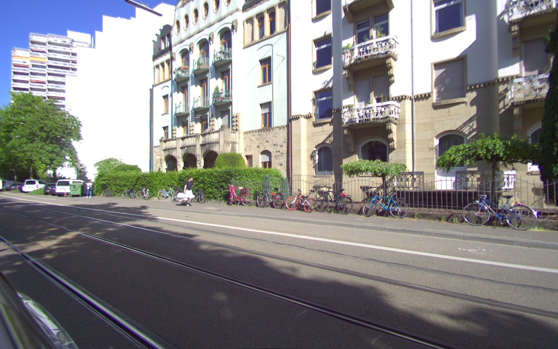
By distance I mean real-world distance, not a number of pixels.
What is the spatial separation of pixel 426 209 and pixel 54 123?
151 feet

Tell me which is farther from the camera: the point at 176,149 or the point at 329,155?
the point at 176,149

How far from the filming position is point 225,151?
22.7 meters

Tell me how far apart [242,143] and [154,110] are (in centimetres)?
1560

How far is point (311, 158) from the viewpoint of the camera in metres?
20.0

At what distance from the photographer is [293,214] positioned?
12051mm

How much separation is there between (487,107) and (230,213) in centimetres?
1301

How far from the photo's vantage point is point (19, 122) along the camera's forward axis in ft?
149

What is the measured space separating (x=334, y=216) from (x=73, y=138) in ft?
130

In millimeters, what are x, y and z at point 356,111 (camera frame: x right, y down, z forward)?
(4648, -3397, 16396)

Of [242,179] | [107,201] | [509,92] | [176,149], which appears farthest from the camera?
[176,149]

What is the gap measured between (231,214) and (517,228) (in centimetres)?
967

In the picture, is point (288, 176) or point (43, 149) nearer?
point (288, 176)

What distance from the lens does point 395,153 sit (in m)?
16.1

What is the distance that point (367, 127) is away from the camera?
16.8 m

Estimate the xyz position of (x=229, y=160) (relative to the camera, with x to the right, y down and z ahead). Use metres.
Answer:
(-2.86, -0.79, 18.22)

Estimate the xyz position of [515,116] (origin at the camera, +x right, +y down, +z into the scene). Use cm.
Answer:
(1020, -235, 1230)

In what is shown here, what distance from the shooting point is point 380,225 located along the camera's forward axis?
9114 millimetres

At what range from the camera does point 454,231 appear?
7.79 metres

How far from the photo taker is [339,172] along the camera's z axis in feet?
61.0

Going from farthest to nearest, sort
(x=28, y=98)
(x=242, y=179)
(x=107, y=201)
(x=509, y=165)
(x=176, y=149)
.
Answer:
(x=28, y=98)
(x=176, y=149)
(x=107, y=201)
(x=242, y=179)
(x=509, y=165)

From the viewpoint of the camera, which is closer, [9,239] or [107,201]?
[9,239]

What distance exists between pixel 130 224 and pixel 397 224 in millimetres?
9035
